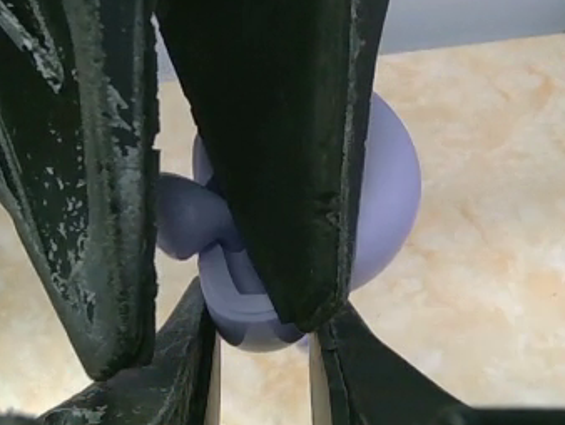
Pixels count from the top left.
1. How distant is the spot at pixel x=256, y=169 from the spot at pixel x=91, y=251? Use centimetres.
3.8
2. please estimate depth for the spot at pixel x=132, y=136
Use centimetres.
7.4
3. Tell me which of the spot at pixel x=91, y=251 and the spot at pixel x=552, y=291 sits nearer to the lens.
spot at pixel x=91, y=251
4. Distance of the spot at pixel x=395, y=89 from camera < 100 cm?
yes
5. Looking at this photo, what's the depth of the spot at pixel x=256, y=169? Use centimetres.
10.9
6. Where along the depth axis is the spot at pixel x=470, y=256, counting from the camera? Use centimetres.
51.1
7. Find the distance between the spot at pixel x=408, y=62 and the camera. Use centimetres.
70.0
